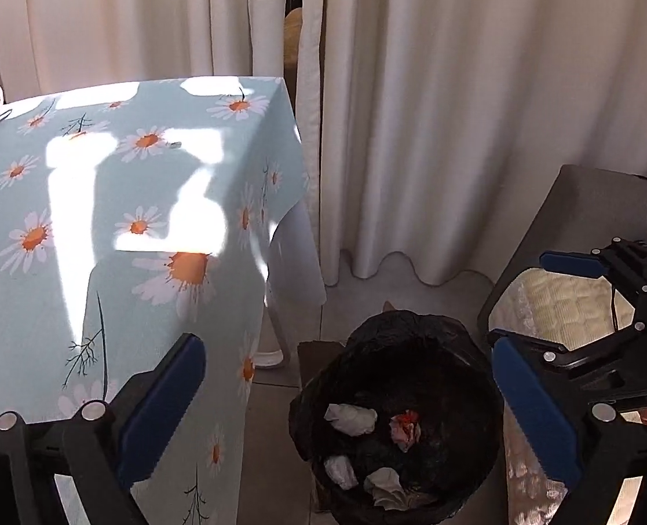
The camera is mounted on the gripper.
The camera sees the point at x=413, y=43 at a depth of 61 centimetres.
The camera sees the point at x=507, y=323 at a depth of 71 centimetres.
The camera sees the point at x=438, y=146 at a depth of 82 centimetres.
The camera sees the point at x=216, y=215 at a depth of 22 centimetres.
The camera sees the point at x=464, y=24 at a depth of 59 centimetres.
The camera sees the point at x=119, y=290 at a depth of 17 centimetres.
